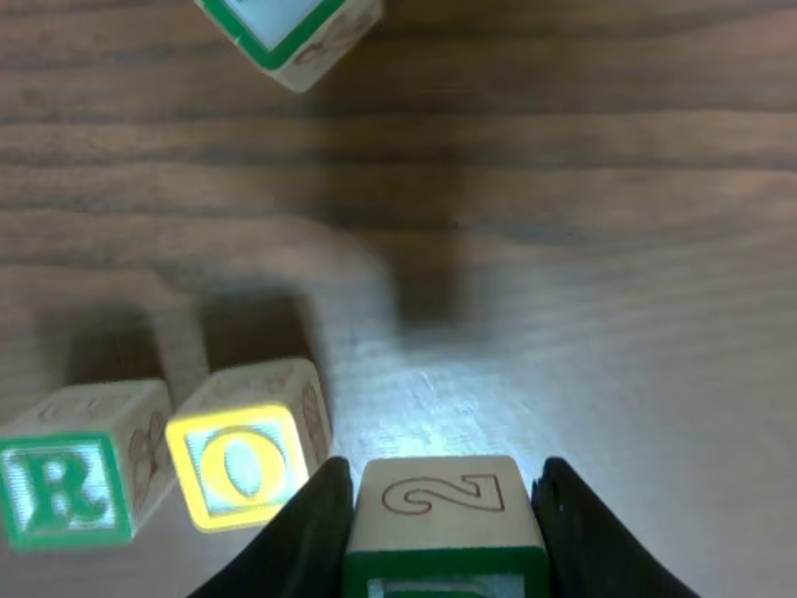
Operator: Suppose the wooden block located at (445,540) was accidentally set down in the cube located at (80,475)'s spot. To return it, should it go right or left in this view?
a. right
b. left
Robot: a. right
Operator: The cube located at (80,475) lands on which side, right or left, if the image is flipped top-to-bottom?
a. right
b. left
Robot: b. left
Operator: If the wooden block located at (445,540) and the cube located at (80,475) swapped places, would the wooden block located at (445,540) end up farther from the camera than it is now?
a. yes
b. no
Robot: a. yes
